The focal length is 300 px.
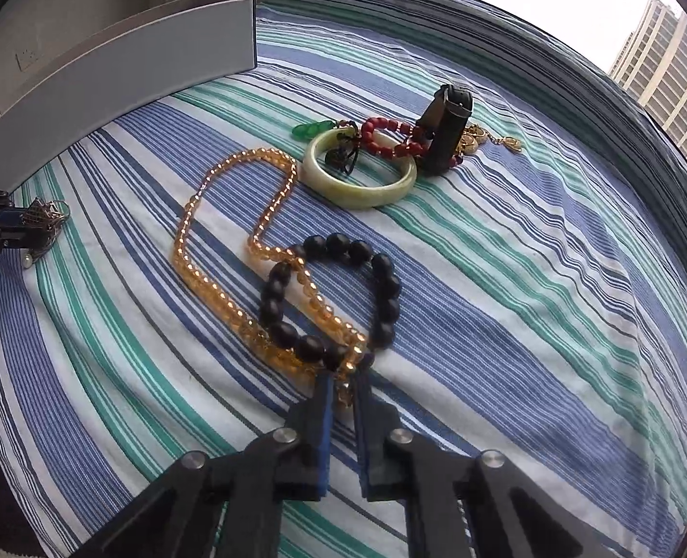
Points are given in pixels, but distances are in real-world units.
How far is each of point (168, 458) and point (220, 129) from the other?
0.242 metres

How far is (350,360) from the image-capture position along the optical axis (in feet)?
0.421

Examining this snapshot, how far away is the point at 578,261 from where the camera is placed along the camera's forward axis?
0.189m

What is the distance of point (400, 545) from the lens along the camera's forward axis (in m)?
0.095

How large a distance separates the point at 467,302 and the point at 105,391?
20.9 cm

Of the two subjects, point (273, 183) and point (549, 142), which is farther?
point (549, 142)

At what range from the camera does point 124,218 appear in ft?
0.537

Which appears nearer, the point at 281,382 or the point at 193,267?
the point at 281,382

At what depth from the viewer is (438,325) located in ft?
0.496

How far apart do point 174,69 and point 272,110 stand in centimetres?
14.6

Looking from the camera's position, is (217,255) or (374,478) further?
(217,255)

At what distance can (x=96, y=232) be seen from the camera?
0.514 feet

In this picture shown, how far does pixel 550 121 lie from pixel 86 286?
575mm

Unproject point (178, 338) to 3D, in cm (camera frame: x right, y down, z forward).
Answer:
(-8.4, 2.9, 13.2)

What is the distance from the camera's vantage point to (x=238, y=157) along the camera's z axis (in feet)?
0.633

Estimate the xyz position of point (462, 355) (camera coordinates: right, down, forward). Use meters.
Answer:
(0.063, 0.040, 0.144)

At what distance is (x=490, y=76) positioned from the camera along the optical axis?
36.9cm

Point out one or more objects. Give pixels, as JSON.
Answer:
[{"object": "amber necklace", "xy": [230, 235]}]
